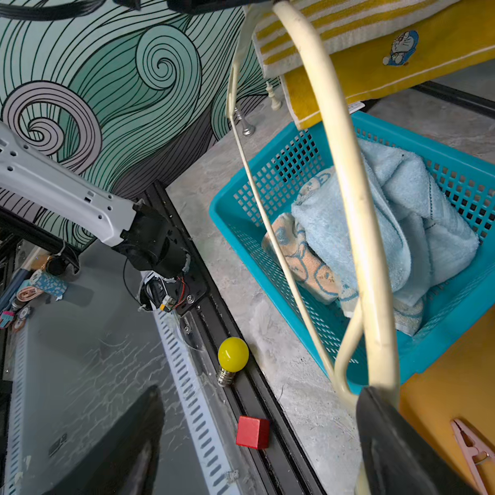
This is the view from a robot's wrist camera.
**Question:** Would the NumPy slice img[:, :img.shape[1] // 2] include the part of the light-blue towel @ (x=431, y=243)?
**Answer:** No.

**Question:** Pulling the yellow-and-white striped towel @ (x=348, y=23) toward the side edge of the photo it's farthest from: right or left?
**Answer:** Left.

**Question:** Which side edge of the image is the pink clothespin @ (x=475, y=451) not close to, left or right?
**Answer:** Left.

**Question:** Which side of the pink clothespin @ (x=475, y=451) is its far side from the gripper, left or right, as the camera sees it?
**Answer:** Right.

